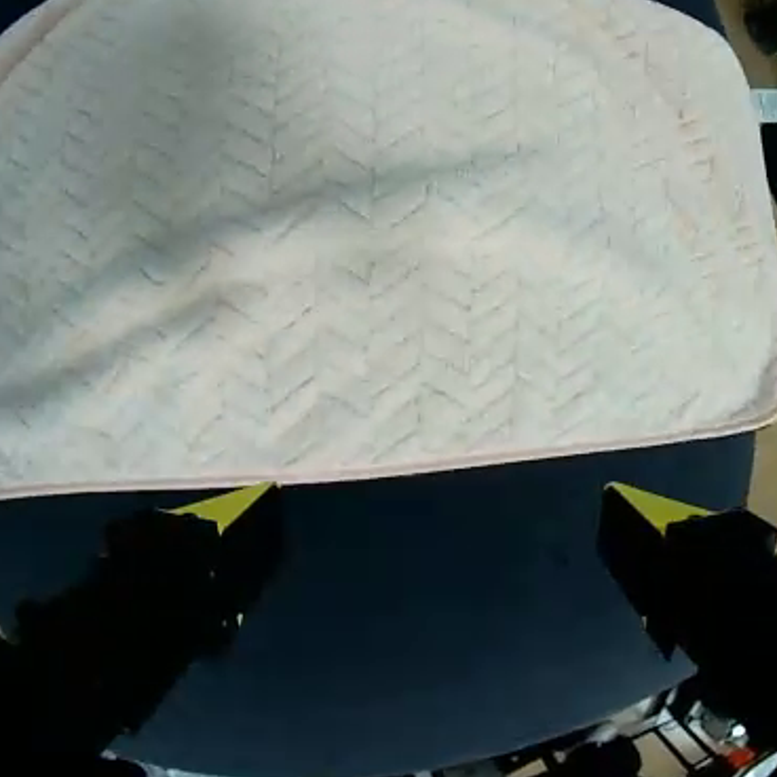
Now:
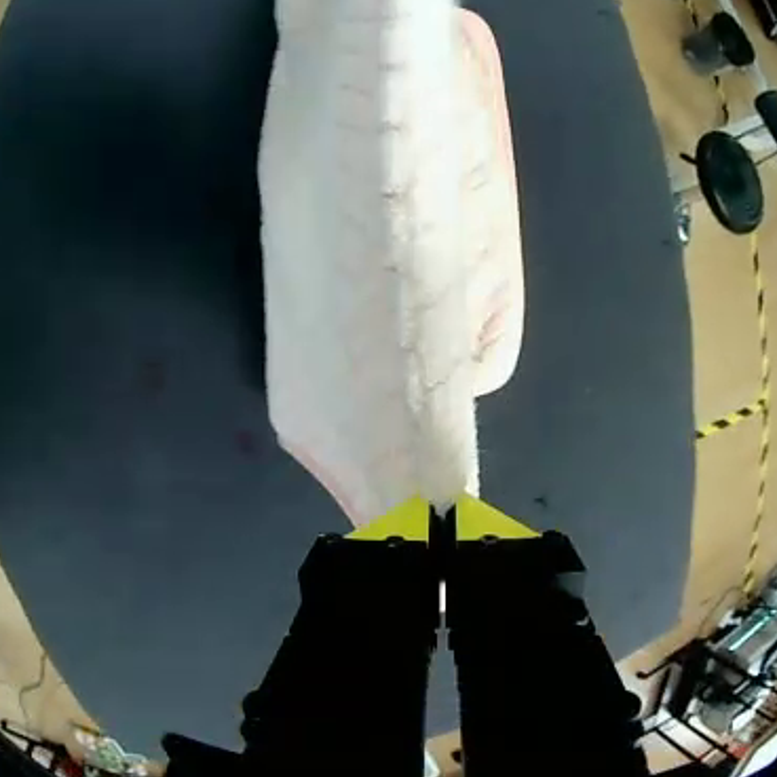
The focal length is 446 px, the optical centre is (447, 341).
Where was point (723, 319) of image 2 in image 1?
hidden
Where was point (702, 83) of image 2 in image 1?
[765, 61]
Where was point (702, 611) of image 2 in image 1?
hidden
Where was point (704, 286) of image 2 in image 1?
hidden
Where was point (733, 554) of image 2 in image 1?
hidden
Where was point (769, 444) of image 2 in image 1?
out of view
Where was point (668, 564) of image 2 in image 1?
hidden
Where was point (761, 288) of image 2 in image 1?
out of view
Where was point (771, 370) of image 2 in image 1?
out of view
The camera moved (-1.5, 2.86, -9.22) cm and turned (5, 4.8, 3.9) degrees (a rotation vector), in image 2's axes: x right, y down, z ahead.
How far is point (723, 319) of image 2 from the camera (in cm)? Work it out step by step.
Same point in image 1: hidden, so can't triangulate
Estimated depth ≈ 138.7 cm
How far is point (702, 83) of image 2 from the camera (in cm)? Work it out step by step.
Same point in image 1: (765, 61)
Lens distortion: too large to triangulate
Estimated depth ≈ 137.7 cm
